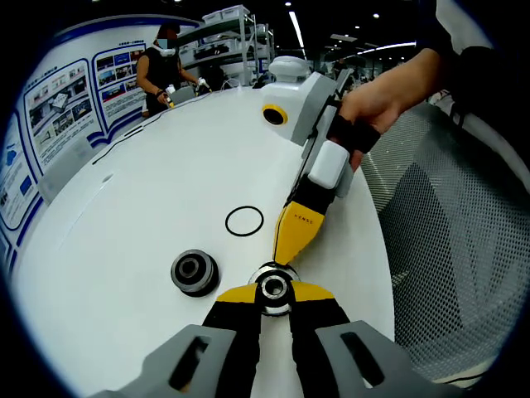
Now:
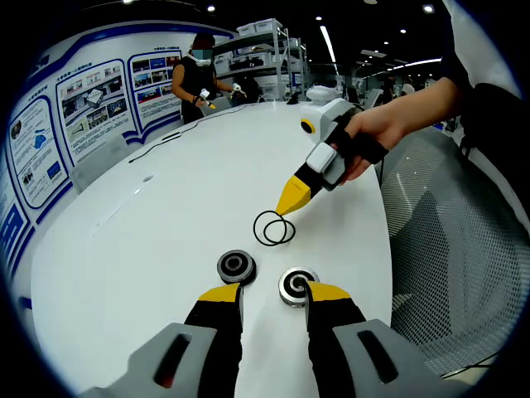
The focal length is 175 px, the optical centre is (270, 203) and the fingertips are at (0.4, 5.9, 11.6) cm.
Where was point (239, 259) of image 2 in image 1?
[195, 262]
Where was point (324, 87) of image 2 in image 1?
[295, 58]
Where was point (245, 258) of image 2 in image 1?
[203, 260]
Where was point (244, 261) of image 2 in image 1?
[201, 264]
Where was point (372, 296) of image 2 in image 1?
[366, 296]
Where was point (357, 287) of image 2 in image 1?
[345, 286]
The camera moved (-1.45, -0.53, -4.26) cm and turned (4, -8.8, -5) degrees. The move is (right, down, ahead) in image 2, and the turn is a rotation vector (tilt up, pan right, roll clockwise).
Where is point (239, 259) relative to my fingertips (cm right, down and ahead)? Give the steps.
Match in image 1: (195, 262)
Lens distortion: too large to triangulate
Estimated depth ~ 18.5 cm
Right of the camera ~ -3.4 cm
Down from the camera ~ 6.2 cm
Offset = (right, down, depth) - fingertips = (-3.4, 6.2, 18.5) - (0.4, 5.9, 11.6) = (-3.8, 0.3, 6.9) cm
Between the fingers? no
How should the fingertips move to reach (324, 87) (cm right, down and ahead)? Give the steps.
Match in image 1: (295, 58)
Lens distortion: too large to triangulate
Estimated depth ~ 20.2 cm
Right of the camera ~ 7.7 cm
Down from the camera ~ -16.5 cm
Offset = (right, down, depth) - fingertips = (7.7, -16.5, 20.2) - (0.4, 5.9, 11.6) = (7.3, -22.4, 8.6) cm
Between the fingers? no
